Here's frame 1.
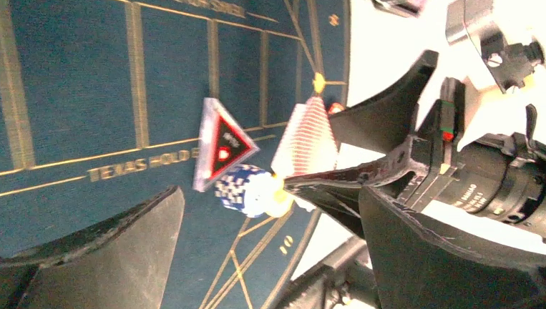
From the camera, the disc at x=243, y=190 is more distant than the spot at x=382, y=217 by 12.7 cm.
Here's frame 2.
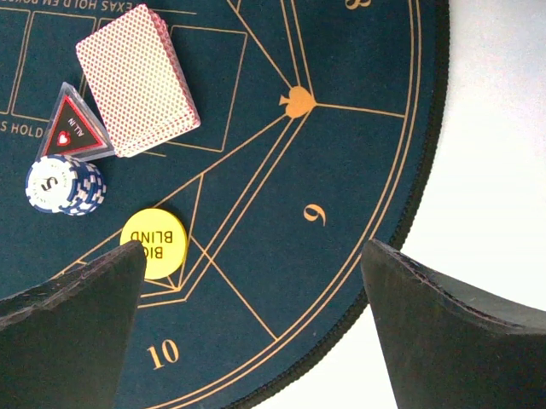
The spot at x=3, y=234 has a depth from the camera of 28.3 cm.
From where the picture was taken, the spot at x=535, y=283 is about 22.9 cm away.
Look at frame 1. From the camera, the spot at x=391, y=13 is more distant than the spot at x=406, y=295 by 45.4 cm.
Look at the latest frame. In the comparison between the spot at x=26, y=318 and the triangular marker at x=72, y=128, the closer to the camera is the spot at x=26, y=318.
